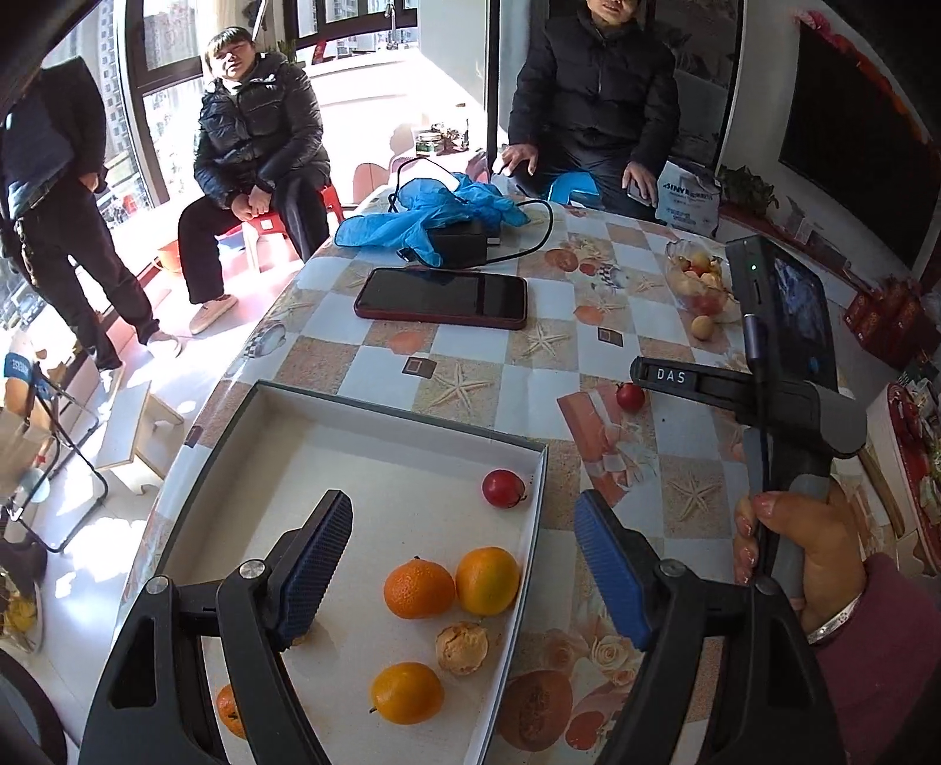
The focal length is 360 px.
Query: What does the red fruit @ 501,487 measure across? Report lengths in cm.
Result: 2.5 centimetres.
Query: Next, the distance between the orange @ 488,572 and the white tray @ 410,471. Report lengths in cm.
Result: 8.9 centimetres.
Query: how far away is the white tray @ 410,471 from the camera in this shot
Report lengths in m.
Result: 0.230 metres.
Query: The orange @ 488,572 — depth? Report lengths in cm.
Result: 16.5 centimetres.
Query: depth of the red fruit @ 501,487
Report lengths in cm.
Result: 20.6 centimetres.
